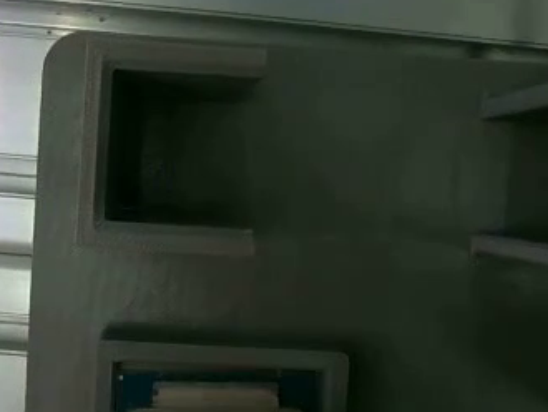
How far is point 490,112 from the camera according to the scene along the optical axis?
166 mm

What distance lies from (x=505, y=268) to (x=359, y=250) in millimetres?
37

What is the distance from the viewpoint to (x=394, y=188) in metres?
0.166

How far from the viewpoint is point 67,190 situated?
5.98 inches

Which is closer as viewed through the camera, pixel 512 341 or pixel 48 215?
pixel 48 215

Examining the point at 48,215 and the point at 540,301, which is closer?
the point at 48,215

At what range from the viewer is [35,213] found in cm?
15.2

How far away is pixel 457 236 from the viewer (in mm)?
170

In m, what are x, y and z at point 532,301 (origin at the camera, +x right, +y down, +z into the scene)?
(0.063, 0.024, 0.174)

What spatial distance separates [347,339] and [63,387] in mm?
70

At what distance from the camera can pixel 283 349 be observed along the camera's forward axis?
15.4cm

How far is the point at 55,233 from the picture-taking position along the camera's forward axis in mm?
152

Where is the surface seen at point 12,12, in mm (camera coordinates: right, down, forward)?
(-64, -48, 154)

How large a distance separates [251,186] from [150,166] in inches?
0.98

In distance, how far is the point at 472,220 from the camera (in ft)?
0.557

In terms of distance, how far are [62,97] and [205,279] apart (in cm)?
5.6

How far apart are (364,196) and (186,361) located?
0.190ft

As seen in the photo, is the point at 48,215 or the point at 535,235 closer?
the point at 48,215

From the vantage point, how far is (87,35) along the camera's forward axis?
151 mm

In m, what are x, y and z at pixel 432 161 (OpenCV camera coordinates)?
(0.038, -0.011, 0.167)

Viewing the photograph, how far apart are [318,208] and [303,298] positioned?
0.87 inches
